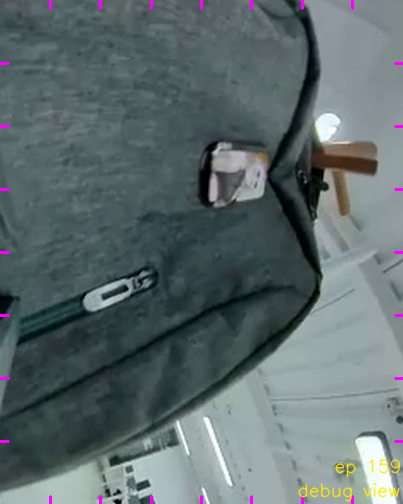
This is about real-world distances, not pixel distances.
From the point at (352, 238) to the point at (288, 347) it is 120 cm.
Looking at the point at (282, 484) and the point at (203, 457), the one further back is the point at (203, 457).
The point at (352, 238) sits 145 cm from the camera.
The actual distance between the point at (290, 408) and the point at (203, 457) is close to 248 cm.
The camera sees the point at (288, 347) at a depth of 223 cm.
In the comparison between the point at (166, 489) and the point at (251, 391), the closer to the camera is the point at (251, 391).
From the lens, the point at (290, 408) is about 229 cm away.
